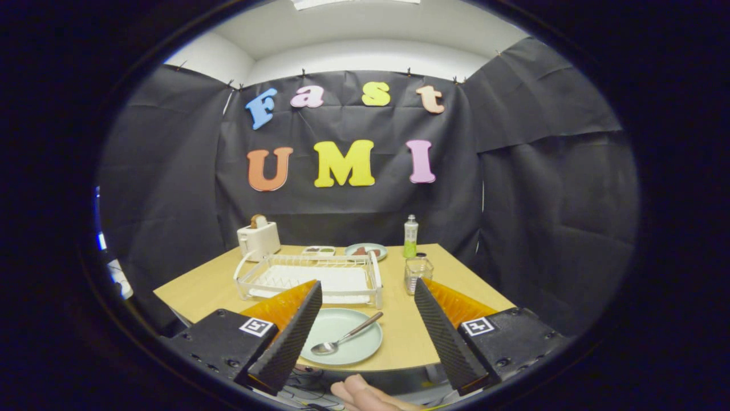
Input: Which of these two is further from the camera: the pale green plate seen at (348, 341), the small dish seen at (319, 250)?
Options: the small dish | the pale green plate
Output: the small dish
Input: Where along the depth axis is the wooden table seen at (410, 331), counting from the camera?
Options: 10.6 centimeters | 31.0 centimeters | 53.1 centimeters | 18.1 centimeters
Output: 31.0 centimeters
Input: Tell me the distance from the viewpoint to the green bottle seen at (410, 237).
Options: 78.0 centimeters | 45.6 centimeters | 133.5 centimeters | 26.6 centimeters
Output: 78.0 centimeters
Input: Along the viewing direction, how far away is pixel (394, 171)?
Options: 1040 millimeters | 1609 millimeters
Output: 1040 millimeters
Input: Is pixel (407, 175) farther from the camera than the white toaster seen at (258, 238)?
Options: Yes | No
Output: Yes
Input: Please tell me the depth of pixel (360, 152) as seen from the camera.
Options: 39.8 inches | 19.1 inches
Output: 39.8 inches
